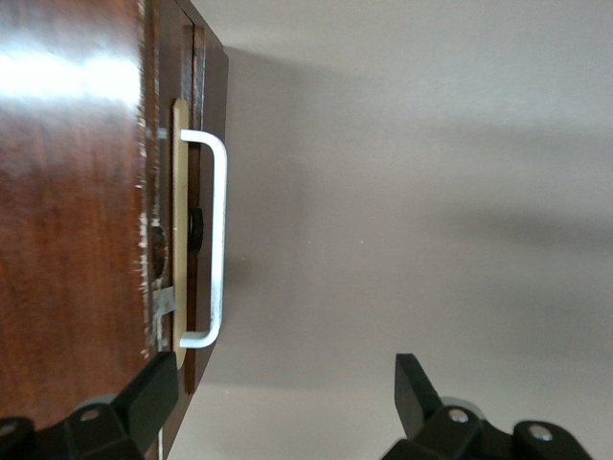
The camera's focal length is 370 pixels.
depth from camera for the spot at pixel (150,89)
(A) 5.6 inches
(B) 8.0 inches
(B)
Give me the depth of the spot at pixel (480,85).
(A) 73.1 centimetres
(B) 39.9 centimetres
(B)
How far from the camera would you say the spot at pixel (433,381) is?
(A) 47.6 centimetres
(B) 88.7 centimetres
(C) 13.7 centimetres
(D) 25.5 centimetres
(A)
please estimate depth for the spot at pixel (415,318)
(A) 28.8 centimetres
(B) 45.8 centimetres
(B)
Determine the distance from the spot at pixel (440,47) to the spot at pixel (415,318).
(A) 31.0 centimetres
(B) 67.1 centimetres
(A)
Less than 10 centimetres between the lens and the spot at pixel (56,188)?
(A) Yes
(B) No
(B)
